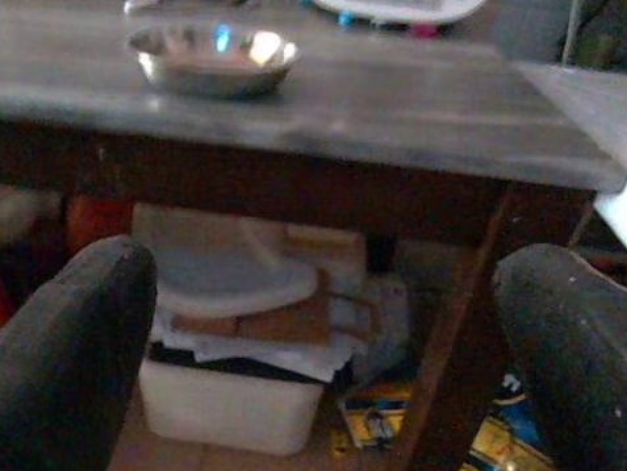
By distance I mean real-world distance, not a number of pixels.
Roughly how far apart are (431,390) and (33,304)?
1.561 feet

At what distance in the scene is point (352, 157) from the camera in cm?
35.3

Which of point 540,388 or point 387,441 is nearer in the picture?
point 540,388

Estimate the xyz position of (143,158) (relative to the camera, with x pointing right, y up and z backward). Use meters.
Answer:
(-0.119, 0.054, -0.367)

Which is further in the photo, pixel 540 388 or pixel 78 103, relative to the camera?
pixel 78 103

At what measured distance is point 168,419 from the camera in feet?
2.86

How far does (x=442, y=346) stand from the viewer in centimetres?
48.6

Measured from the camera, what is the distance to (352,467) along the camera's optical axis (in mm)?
916

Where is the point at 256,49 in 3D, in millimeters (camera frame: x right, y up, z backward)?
(-47, 153, -433)

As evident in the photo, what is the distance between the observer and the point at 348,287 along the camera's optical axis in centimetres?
89.6

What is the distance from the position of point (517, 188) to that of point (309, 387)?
51.8cm

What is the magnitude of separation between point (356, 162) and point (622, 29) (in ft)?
2.17

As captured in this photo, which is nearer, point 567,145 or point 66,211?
point 567,145

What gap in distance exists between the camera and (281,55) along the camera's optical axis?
0.41 m

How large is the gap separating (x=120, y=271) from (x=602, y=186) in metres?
0.35

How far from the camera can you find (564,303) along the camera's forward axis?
0.08m

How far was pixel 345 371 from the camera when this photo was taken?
824 millimetres

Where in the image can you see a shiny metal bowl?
(210,59)

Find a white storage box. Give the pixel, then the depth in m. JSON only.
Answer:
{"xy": [233, 400], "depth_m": 0.821}
